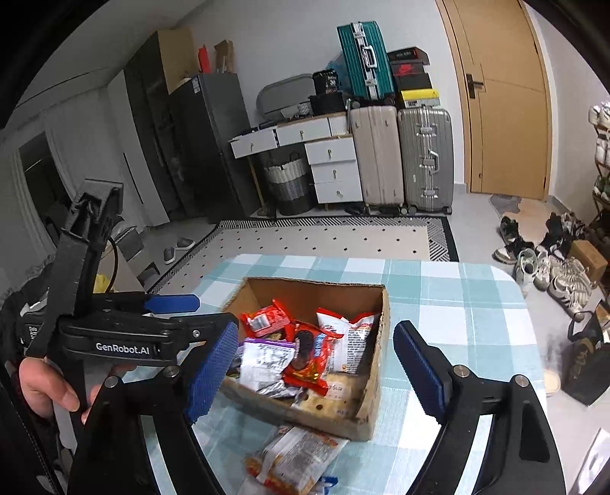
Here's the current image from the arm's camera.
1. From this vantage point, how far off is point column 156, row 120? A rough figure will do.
1.65 m.
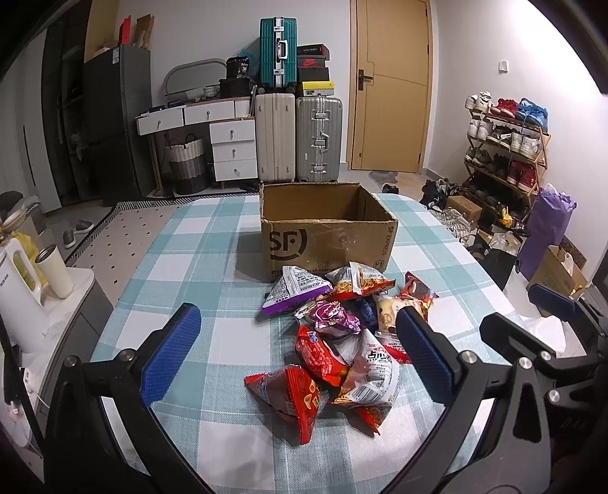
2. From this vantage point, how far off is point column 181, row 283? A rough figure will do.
0.35 m.
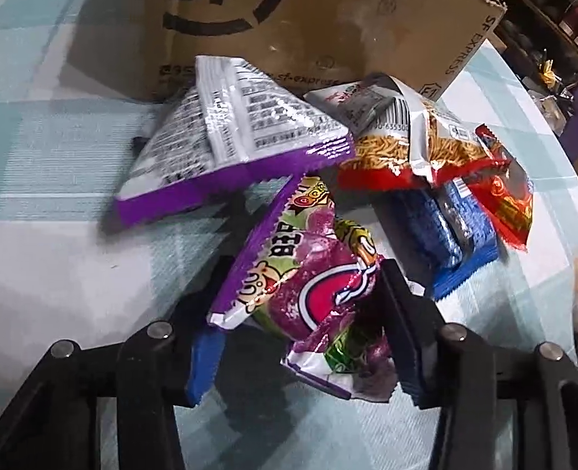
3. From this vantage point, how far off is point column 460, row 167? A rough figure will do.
0.14 m.
